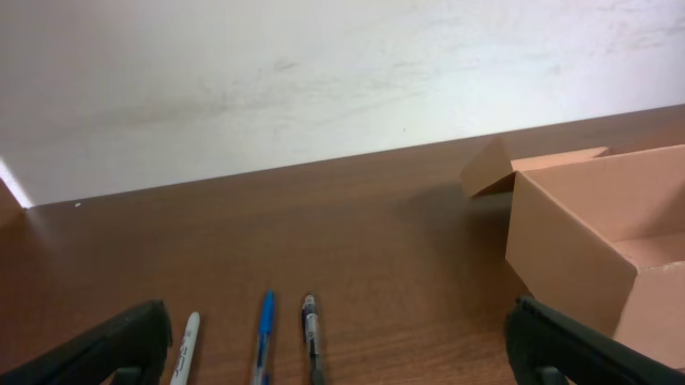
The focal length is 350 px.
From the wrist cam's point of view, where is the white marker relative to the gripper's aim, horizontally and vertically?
Left 5.1 inches; down 6.9 inches
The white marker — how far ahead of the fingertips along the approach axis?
About 5.1 inches
